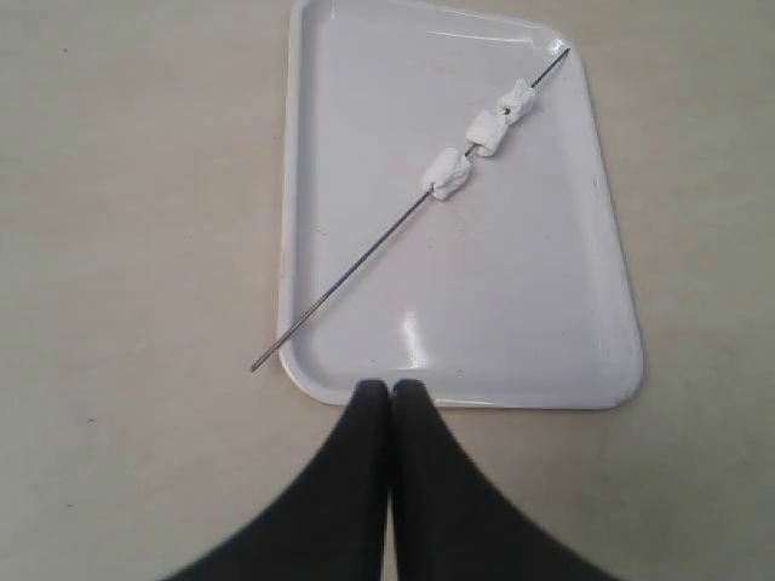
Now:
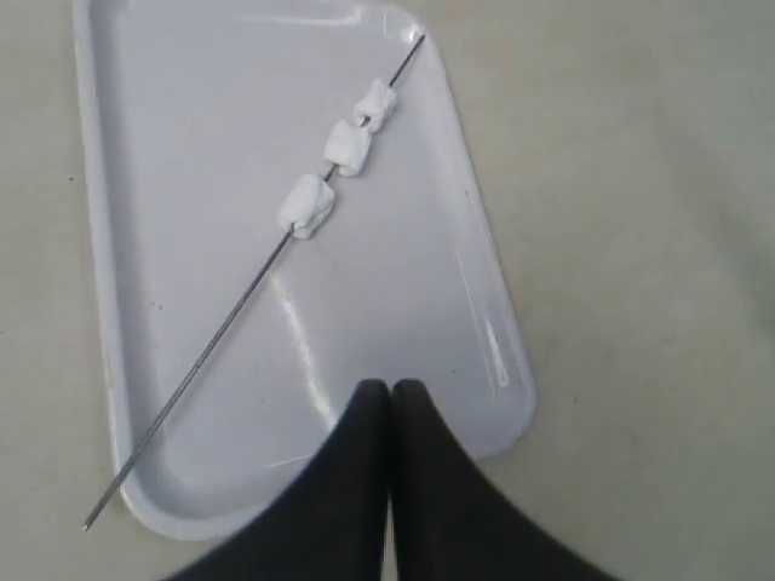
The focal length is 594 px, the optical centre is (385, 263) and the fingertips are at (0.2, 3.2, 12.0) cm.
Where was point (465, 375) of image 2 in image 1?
[574, 337]
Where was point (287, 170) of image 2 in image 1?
[433, 144]
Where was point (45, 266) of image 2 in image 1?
[250, 192]
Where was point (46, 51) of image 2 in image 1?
[268, 47]
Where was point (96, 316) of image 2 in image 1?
[279, 229]
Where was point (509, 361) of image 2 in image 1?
[619, 332]
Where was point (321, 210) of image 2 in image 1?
[457, 176]
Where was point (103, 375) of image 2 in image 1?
[279, 269]
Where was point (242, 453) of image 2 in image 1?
[372, 354]
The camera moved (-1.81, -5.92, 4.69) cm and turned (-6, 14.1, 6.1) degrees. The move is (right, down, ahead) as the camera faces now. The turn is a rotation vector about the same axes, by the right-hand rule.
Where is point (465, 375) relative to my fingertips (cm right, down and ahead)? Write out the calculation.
Same point in image 1: (574, 337)
Lens distortion: small
Without the rotation = (574, 337) rotated by (6, -14.1, -6.1) degrees = (424, 260)
Disparity in y = 260 - 375 = -115 px
Pixels from centre = 260 - 263 = -3 px
Depth = (focal length · move down - pixels from centre · move ahead) / disparity = (594 · (-5.92) - (-3) · 4.69) / (-115) = (-3516.48 - (-14.07)) / (-115) = -3502.41 / (-115) = 30.5 cm
Right of the camera = (x - centre x) · depth / focal length = (465 - 385) · 30.5 / 594 = 4.1 cm
Down from the camera = (y - centre y) · depth / focal length = (375 - 263) · 30.5 / 594 = 5.8 cm
From the fingertips = (right, down, depth) - fingertips = (4.1, 5.8, 30.5) - (0.2, 3.2, 12.0) = (3.9, 2.6, 18.5) cm
Is that point where the fingertips would close? no
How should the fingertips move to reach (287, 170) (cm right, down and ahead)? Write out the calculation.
Same point in image 1: (433, 144)
Lens distortion: small
Without the rotation = (433, 144) rotated by (6, -14.1, -6.1) degrees = (268, 79)
Disparity in y = 79 - 170 = -91 px
Pixels from centre = 79 - 263 = -184 px
Depth = (focal length · move down - pixels from centre · move ahead) / disparity = (594 · (-5.92) - (-184) · 4.69) / (-91) = (-3516.48 - (-862.96)) / (-91) = -2653.52 / (-91) = 29.2 cm
Right of the camera = (x - centre x) · depth / focal length = (287 - 385) · 29.2 / 594 = -4.8 cm
Down from the camera = (y - centre y) · depth / focal length = (170 - 263) · 29.2 / 594 = -4.6 cm
From the fingertips = (right, down, depth) - fingertips = (-4.8, -4.6, 29.2) - (0.2, 3.2, 12.0) = (-5.0, -7.8, 17.2) cm
Is that point where the fingertips would close? no
